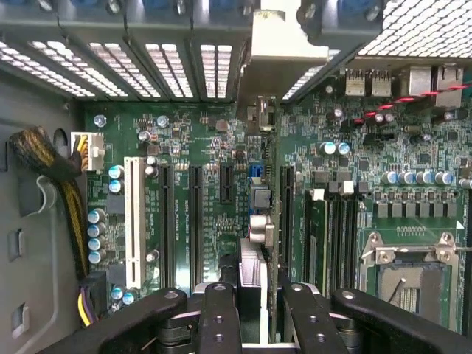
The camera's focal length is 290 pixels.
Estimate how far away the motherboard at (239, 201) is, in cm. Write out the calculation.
True size ≈ 27.3 cm
Endpoints: (87, 193), (465, 214)
Apparent size = √((465 − 87)² + (214 − 193)²) = 379 px
Depth = focal length × true size ÷ apparent size = 290 × 27.3 ÷ 379 = 20.9 cm
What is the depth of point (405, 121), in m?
0.208
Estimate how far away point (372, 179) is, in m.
0.209
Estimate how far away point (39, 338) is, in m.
0.157
